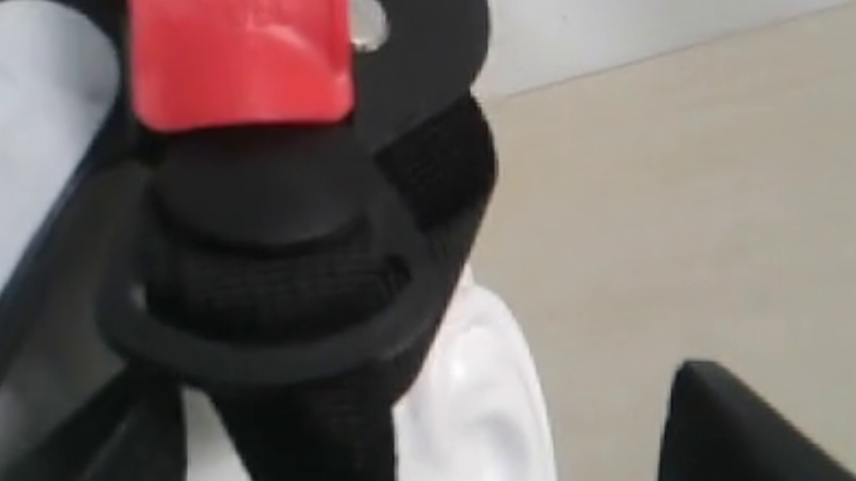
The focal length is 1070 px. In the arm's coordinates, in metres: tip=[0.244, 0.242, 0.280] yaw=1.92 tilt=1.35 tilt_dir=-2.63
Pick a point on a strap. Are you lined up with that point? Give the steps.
Strap: pixel (308, 475)
Spot straight below the gripper: (427, 431)
Offset right in the image ≈ -0.005 m
Offset up in the image ≈ -0.011 m
Image right, in the arm's axes = (cos(yaw), sin(yaw)) = (cos(1.92), sin(1.92)) = (-0.342, 0.940)
Image up, in the arm's axes = (-sin(yaw), cos(yaw)) = (-0.940, -0.342)
Move = offset right * image right + offset up * image up = -0.005 * (-0.342, 0.940) + (-0.011) * (-0.940, -0.342) = (0.012, -0.001) m
Target = tip + move = (0.244, 0.242) + (0.012, -0.001) = (0.256, 0.241) m
Distance to move = sqrt(0.012^2 + (-0.001)^2) = 0.012 m
Lined up (within 0.02 m)? 0.012 < 0.02, so yes
